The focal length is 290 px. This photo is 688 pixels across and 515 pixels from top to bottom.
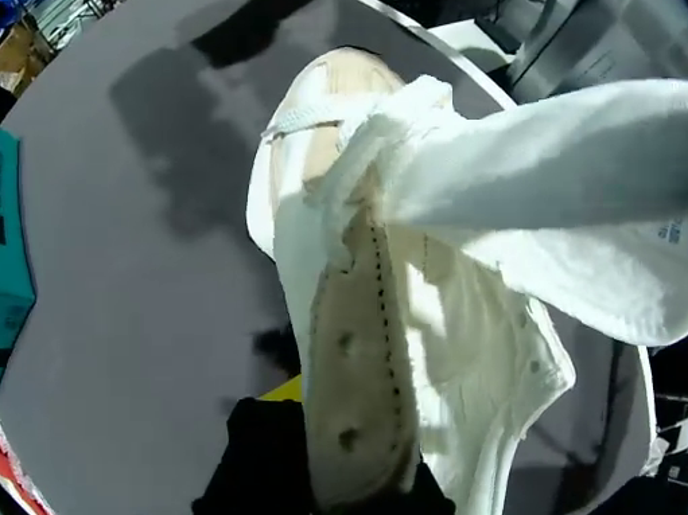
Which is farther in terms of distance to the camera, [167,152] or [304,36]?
[304,36]

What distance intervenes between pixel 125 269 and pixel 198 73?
0.24 meters

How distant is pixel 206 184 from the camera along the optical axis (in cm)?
23.4

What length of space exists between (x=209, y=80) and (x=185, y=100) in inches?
1.47

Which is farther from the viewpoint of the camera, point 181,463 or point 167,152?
point 167,152

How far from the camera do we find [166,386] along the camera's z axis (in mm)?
199

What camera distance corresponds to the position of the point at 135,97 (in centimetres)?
24.9

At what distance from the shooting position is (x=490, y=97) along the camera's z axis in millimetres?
287

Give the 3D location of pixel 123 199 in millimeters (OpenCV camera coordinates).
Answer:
(-227, -63, 225)

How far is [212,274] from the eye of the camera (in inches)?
8.70

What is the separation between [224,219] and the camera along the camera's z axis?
0.755ft

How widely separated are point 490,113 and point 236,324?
0.36m

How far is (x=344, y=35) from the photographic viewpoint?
286 mm

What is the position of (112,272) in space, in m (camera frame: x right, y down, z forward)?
(-0.227, 0.012, 0.212)

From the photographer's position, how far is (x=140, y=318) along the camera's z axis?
0.21 metres

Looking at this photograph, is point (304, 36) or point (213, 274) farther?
point (304, 36)

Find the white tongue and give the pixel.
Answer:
(574, 190)

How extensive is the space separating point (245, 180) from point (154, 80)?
0.23 m
